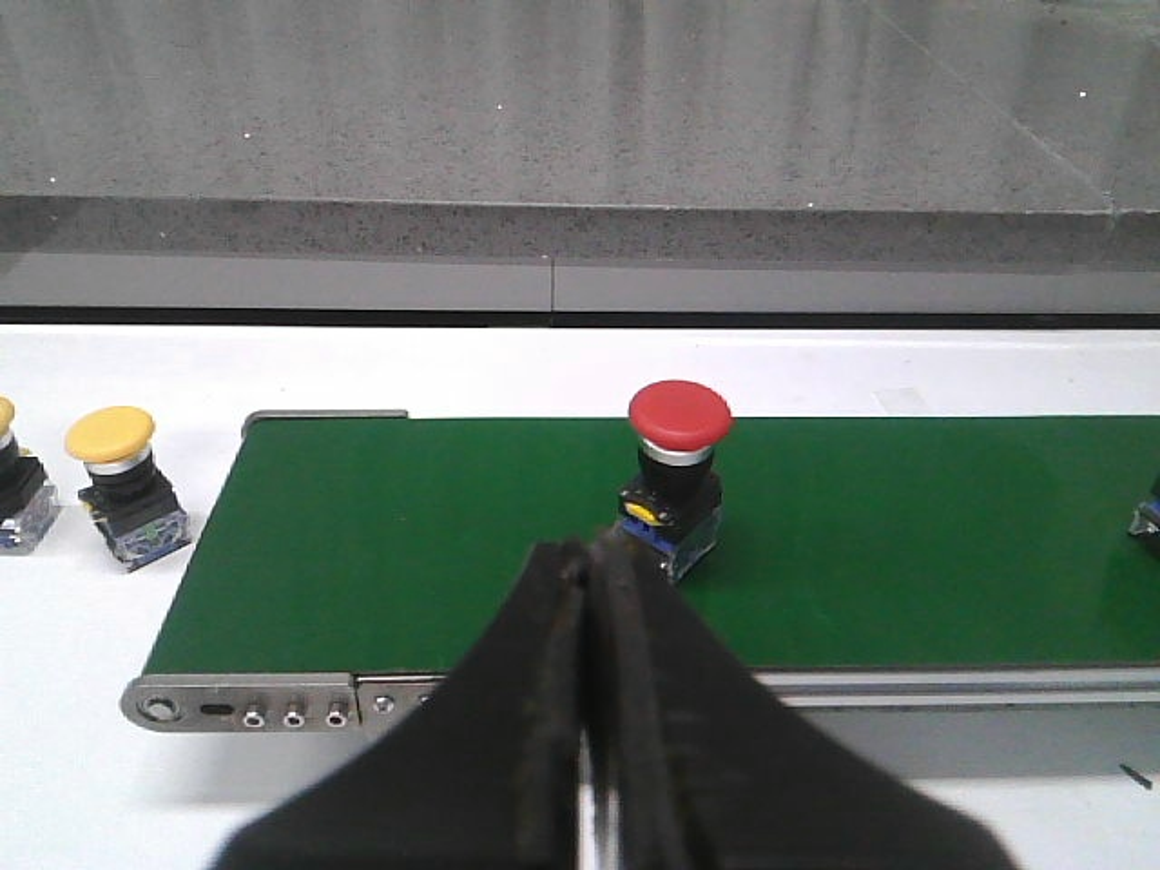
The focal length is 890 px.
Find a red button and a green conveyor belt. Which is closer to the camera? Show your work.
Red button: at (678, 415), depth ~ 32.5 cm
Green conveyor belt: at (908, 542), depth ~ 37.9 cm
Comparison: 32.5 < 37.9
Closer: red button
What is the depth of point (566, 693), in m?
0.081
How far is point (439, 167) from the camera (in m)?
0.626
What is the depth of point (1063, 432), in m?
0.441
